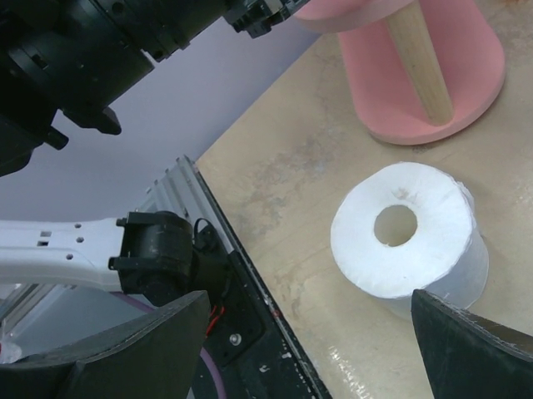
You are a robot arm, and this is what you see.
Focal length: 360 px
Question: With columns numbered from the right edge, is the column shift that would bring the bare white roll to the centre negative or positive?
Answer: positive

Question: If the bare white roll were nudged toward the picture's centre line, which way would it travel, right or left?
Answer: left

